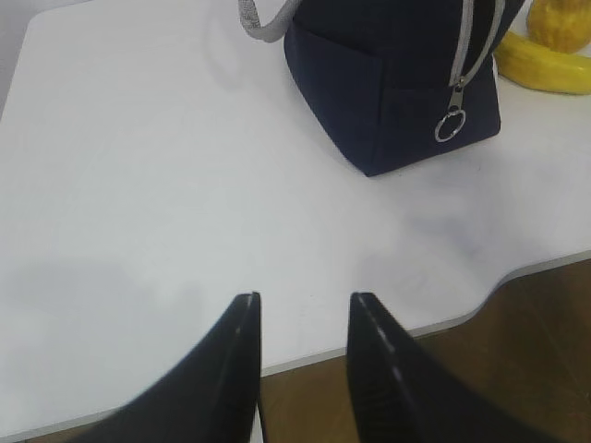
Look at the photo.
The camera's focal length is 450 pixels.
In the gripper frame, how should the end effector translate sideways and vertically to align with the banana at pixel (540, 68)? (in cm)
Move the gripper 23.4 centimetres to the right and 3.8 centimetres up.

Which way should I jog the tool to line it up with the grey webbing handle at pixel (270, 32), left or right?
Left for the grey webbing handle at pixel (270, 32).

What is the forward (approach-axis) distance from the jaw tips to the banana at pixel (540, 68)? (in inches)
Close to 14.4 inches.

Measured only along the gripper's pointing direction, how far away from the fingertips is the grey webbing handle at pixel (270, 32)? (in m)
About 0.305 metres along the axis.

